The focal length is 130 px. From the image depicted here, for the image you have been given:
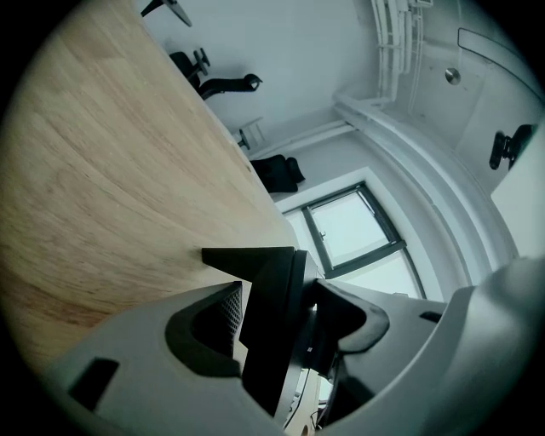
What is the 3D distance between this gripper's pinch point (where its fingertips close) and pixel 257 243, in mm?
155

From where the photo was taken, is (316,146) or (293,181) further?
(316,146)

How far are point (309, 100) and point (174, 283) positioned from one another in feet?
7.45

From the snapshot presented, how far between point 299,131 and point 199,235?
2.27 metres

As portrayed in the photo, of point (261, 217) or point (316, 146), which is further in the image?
point (316, 146)

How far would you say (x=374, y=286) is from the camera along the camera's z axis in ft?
3.49

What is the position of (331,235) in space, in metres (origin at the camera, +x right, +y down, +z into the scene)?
(0.672, 0.203, 1.466)

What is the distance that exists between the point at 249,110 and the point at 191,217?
1.96 m

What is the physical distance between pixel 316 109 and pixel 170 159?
2.25 metres

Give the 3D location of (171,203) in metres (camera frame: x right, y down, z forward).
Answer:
(-0.101, -0.014, 0.106)

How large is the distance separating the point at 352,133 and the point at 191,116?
220.4cm

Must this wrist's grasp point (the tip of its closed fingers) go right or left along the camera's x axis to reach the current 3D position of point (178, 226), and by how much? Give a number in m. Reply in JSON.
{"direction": "left", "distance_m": 0.101}

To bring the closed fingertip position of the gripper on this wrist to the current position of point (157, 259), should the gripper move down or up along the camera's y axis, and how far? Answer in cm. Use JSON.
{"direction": "up", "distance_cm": 2.2}

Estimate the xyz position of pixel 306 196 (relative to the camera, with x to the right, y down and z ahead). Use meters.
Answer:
(0.386, -0.273, 1.545)

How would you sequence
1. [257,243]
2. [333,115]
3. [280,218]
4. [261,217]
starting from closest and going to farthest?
1. [257,243]
2. [261,217]
3. [280,218]
4. [333,115]

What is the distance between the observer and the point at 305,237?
1.53m

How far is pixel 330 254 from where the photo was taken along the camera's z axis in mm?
1376

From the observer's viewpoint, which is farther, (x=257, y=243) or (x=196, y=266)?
(x=257, y=243)

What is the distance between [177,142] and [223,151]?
0.14m

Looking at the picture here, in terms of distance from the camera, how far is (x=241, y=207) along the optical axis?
9.85 inches

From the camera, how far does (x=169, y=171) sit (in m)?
0.11

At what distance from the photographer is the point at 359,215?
4.654 feet

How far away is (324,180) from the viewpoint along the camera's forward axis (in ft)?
4.67

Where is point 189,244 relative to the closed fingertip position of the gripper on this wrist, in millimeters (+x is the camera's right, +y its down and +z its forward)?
(-92, -28, 2)

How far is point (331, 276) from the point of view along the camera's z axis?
1.21m

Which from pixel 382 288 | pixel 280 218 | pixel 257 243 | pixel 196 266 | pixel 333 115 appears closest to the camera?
pixel 196 266

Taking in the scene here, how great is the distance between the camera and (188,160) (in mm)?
145
